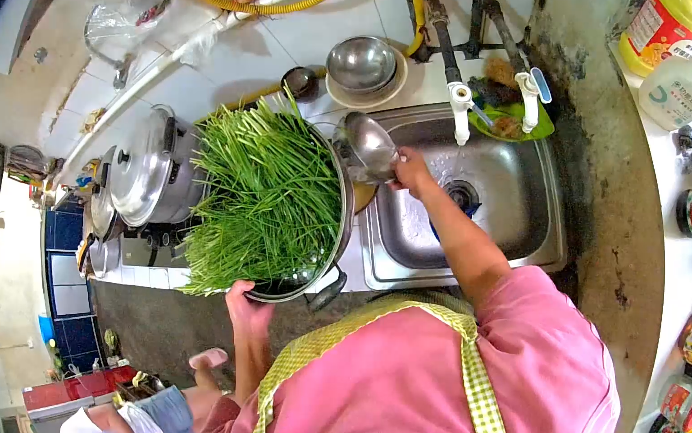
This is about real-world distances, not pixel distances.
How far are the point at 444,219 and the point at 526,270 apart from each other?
176 mm

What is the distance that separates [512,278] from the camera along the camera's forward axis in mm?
268

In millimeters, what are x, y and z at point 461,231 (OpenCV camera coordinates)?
(175, 23, 393)

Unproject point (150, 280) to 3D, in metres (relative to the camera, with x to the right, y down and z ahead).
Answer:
(-0.816, 0.252, 0.914)

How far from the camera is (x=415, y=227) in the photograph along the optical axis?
29.33 inches

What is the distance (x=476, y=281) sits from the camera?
1.175 feet

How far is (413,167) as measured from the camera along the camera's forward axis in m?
0.48

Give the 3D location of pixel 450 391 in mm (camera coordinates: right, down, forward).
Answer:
(74, 129, 163)

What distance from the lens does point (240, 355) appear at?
39.6 centimetres

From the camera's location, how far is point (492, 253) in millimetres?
361

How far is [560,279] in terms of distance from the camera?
492 millimetres

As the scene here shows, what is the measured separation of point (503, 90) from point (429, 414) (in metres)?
0.66

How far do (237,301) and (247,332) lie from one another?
2.12 inches

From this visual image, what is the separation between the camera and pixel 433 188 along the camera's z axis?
453 mm

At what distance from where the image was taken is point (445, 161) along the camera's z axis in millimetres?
745

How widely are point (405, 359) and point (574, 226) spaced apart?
0.51 metres
